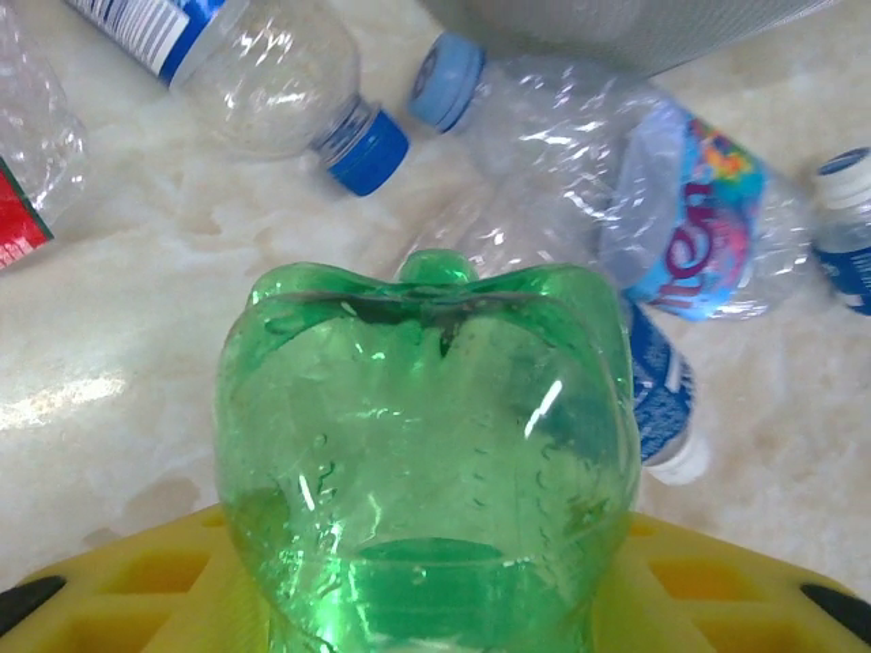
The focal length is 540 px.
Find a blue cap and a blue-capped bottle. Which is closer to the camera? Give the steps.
Blue cap: pixel (449, 75), depth ~ 18.5 cm
Blue-capped bottle: pixel (841, 244), depth ~ 30.4 cm
Comparison: 18.5 < 30.4
Answer: blue cap
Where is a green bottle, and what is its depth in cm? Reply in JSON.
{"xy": [428, 445], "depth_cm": 6.8}
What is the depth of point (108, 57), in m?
0.179
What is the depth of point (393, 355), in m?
0.070
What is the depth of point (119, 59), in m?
0.180
